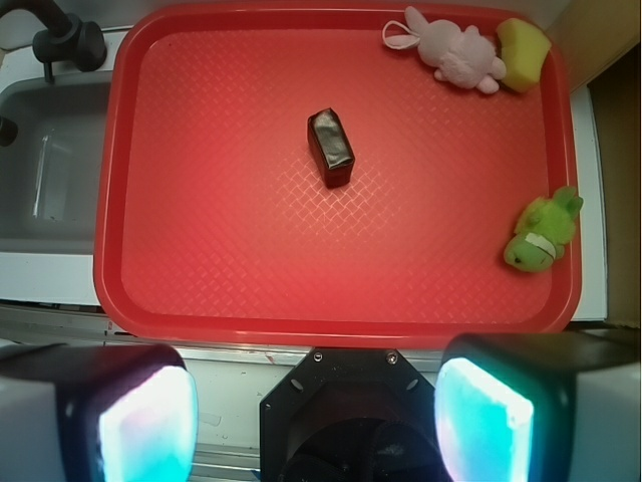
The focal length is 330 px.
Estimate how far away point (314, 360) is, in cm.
24.7
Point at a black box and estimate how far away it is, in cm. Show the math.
Pixel: (332, 148)
Endpoints: (316, 113), (345, 185)
Size in pixels = √((345 - 316)² + (185 - 113)²) = 78 px
Actual size ≈ 6.0 cm
Distance = focal length · actual size / size in pixels = 330 · 6.0 / 78 = 25.4 cm
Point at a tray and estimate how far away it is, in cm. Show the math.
Pixel: (130, 260)
Endpoints: (103, 166), (574, 181)
Size in pixels = √((574 - 103)² + (181 - 166)²) = 471 px
Actual size ≈ 38.9 cm
Distance = focal length · actual size / size in pixels = 330 · 38.9 / 471 = 27.3 cm
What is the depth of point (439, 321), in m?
0.262
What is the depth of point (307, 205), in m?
0.272
